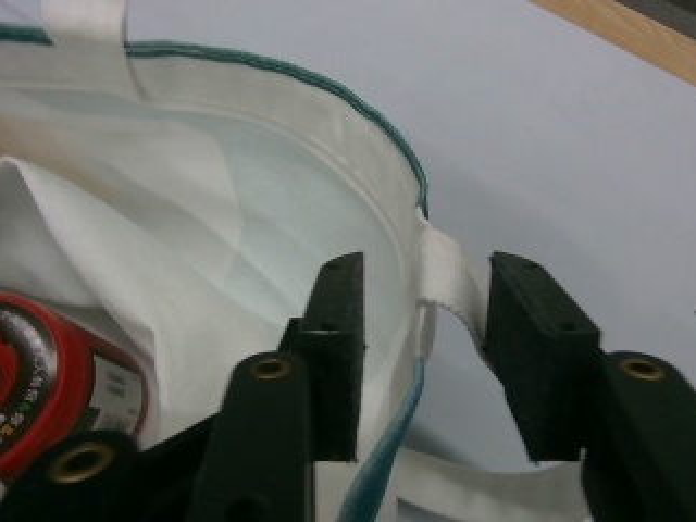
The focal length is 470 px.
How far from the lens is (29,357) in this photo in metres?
0.168

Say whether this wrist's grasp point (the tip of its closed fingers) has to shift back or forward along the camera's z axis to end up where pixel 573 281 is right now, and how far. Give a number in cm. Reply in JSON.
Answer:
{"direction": "forward", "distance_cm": 14.7}

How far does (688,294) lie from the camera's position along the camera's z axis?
0.255m

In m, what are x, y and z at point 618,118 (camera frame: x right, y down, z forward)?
(0.185, -0.097, 0.306)

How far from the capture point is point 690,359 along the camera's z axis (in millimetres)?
239

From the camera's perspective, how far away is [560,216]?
275 mm

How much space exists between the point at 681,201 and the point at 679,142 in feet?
0.158

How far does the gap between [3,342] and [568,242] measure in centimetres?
26.8

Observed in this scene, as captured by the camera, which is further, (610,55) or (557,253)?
(610,55)

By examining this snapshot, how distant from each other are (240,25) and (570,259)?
0.273 m

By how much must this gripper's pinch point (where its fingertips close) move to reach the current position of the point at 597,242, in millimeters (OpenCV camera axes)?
(129, -17, 156)

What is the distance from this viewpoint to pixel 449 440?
0.226 m

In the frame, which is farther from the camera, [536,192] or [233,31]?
[233,31]

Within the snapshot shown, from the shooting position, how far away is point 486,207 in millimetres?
277

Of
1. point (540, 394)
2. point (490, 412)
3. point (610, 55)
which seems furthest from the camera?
point (610, 55)

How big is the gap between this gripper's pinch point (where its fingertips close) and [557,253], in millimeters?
186

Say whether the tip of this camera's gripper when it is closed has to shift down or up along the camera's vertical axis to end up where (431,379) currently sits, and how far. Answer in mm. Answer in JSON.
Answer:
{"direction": "down", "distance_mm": 54}

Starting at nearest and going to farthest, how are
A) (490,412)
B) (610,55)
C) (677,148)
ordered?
(490,412)
(677,148)
(610,55)

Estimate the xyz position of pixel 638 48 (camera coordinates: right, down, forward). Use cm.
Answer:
(23.4, -17.1, 35.9)

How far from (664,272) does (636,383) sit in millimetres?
246

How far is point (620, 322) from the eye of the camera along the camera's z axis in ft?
0.813

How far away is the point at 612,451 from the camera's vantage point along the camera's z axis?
0.199 feet

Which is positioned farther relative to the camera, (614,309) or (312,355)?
(614,309)

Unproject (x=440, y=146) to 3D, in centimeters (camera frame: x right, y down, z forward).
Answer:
(5.9, -7.2, 29.5)

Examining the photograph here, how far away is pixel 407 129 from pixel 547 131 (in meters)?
0.093

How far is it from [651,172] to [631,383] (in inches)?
11.23

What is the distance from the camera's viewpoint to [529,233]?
270mm
